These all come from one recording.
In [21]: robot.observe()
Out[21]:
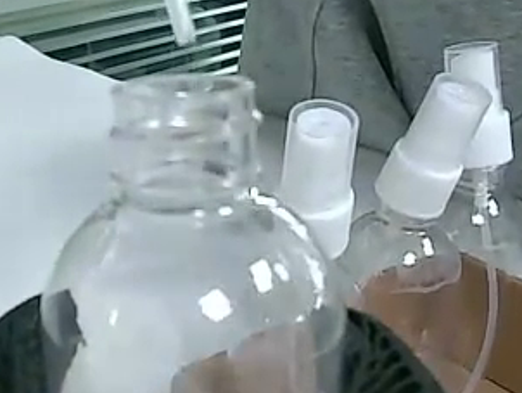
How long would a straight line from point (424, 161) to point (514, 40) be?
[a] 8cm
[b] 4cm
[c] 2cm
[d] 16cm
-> d
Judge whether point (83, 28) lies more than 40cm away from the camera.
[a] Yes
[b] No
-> a
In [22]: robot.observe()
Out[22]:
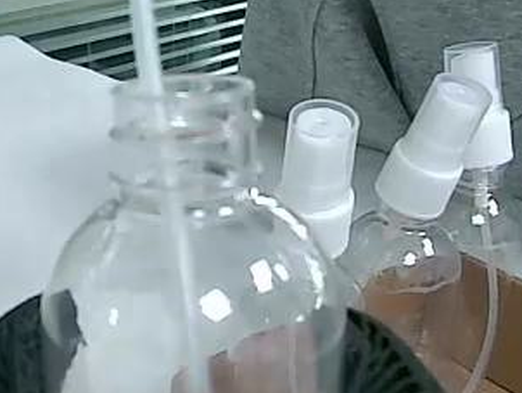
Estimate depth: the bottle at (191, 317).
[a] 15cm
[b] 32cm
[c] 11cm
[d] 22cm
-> c
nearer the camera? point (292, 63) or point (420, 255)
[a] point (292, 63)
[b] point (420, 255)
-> b
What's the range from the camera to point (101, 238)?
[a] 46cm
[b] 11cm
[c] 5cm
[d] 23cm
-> b
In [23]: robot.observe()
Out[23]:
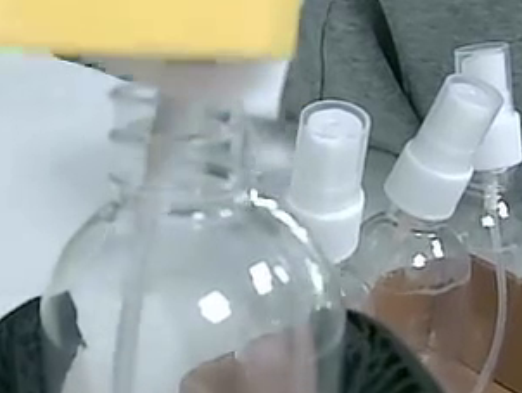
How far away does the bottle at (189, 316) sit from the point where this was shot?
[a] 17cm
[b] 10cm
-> b
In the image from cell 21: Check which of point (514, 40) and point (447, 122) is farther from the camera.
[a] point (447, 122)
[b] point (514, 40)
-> b
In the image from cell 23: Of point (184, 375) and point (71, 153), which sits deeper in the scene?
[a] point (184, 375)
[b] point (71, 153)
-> b
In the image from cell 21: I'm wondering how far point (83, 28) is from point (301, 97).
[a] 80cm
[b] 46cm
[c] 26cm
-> b
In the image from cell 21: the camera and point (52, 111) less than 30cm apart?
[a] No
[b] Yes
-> a
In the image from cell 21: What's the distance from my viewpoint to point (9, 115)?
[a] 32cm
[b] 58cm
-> b
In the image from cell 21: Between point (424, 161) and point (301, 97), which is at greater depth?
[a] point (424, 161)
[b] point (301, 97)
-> b
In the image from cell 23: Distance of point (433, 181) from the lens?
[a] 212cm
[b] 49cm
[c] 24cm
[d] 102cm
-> c
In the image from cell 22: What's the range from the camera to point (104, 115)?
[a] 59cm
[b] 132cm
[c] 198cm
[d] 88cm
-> a
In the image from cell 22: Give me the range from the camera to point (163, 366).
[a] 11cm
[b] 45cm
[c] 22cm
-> a
